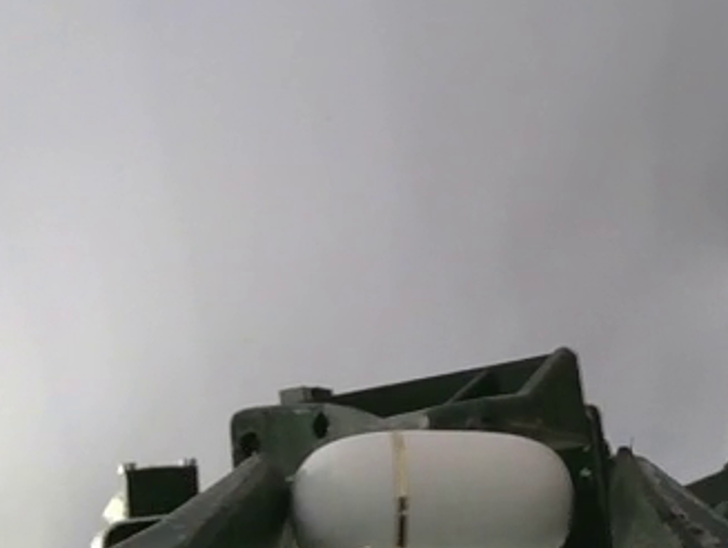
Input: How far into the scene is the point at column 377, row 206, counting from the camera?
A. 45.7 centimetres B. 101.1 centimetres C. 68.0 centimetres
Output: C
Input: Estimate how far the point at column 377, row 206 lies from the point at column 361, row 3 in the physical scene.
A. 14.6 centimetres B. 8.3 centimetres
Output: A
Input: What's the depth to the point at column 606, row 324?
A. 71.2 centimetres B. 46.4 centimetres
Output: A
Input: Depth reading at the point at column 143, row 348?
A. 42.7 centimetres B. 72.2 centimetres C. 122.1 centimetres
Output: B
